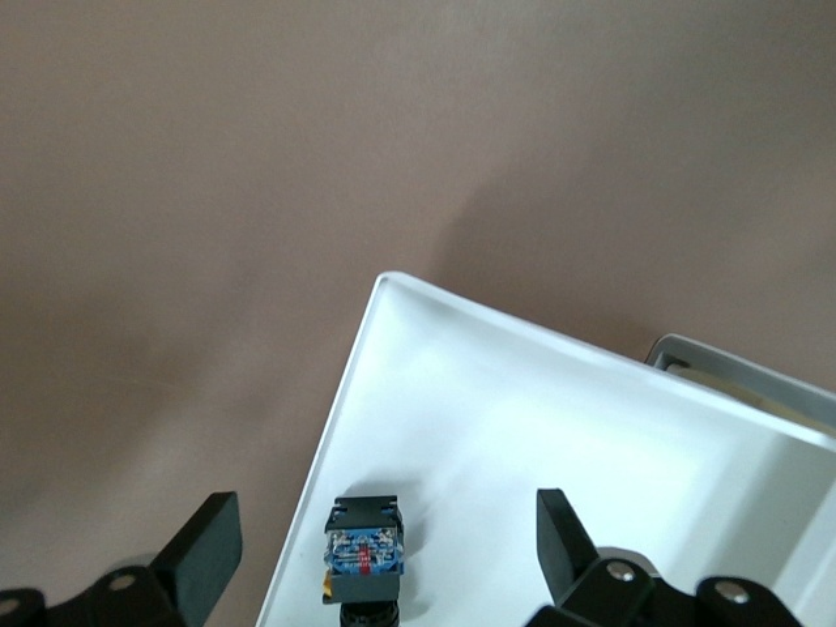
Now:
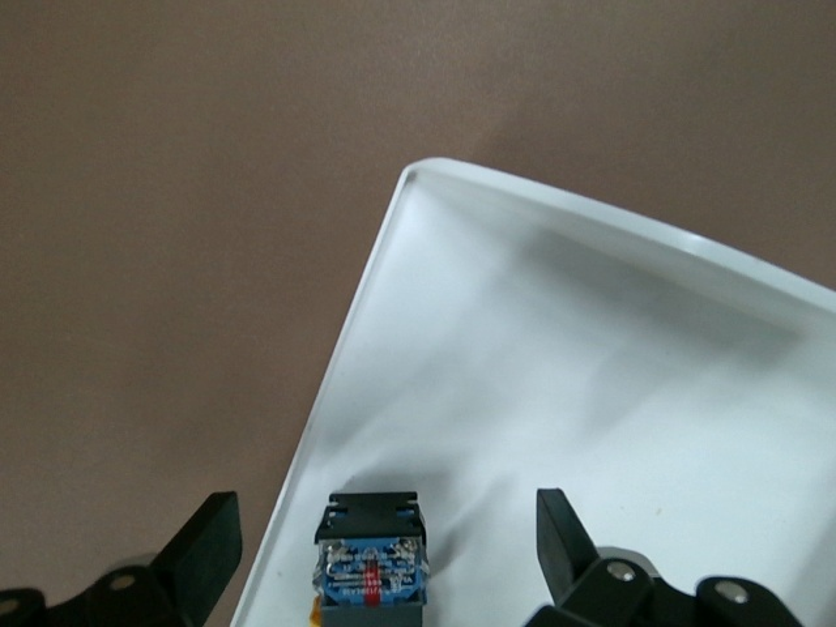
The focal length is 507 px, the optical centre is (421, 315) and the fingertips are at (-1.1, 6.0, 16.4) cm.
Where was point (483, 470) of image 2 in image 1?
[444, 479]
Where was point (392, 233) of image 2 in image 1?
[373, 315]
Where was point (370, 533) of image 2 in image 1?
[362, 525]
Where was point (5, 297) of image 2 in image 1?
[85, 349]
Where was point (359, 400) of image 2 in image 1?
[354, 433]
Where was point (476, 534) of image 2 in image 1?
[440, 524]
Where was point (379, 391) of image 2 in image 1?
[368, 427]
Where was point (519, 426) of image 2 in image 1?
[468, 447]
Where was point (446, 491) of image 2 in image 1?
[418, 494]
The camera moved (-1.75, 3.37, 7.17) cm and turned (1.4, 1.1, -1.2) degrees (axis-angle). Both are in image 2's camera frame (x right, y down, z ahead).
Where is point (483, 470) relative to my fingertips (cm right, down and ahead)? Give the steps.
In image 1: (444, 479)
Lens distortion: small
Without the rotation = (444, 479) rotated by (-1.4, -1.1, 1.2) degrees = (431, 493)
Shift in x = 431 - 483 = -52 px
Pixels from centre = 431 - 421 = 10 px
Depth = (focal length * move right - pixels from centre * move ahead) / shift = (507 * (-1.75) - 10 * 7.17) / (-52) = (-887.25 - 71.7) / (-52) = -958.95 / (-52) = 18.4 cm
Right of the camera = (x - centre x) * depth / focal length = (483 - 421) * 18.4 / 507 = 2.3 cm
Down from the camera = (y - centre y) * depth / focal length = (470 - 315) * 18.4 / 507 = 5.6 cm
Offset = (right, down, depth) - fingertips = (2.3, 5.6, 18.4) - (-1.1, 6.0, 16.4) = (3.4, -0.4, 2.0) cm
Between the fingers? no
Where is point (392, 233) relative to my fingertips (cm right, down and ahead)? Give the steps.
In image 1: (373, 315)
Lens distortion: small
Without the rotation = (373, 315) rotated by (-1.4, -1.1, 1.2) degrees = (363, 326)
Shift in y = 326 - 233 = 93 px
Pixels from centre = 326 - 315 = 11 px
Depth = (focal length * move down - pixels from centre * move ahead) / shift = (507 * 3.37 - 11 * 7.17) / 93 = (1708.59 - 78.87) / 93 = 1629.72 / 93 = 17.5 cm
Right of the camera = (x - centre x) * depth / focal length = (392 - 421) * 17.5 / 507 = -1.0 cm
Down from the camera = (y - centre y) * depth / focal length = (233 - 315) * 17.5 / 507 = -2.8 cm
Offset = (right, down, depth) - fingertips = (-1.0, -2.8, 17.5) - (-1.1, 6.0, 16.4) = (0.1, -8.8, 1.1) cm
Between the fingers? no
